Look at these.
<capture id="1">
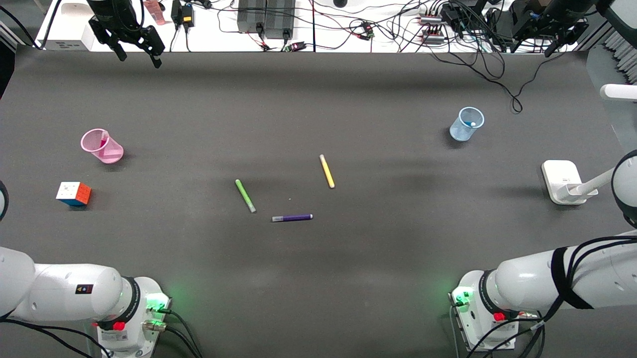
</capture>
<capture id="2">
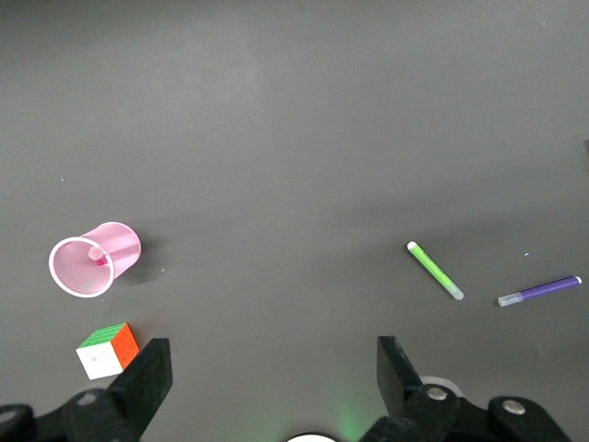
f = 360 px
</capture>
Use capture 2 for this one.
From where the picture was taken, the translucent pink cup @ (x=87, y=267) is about fifty-six centimetres away.
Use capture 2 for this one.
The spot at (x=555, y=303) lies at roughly fifty-nine centimetres from the camera.
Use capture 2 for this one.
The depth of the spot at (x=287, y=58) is fifty-one centimetres.
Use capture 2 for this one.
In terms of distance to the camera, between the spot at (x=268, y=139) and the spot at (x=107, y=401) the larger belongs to the spot at (x=268, y=139).
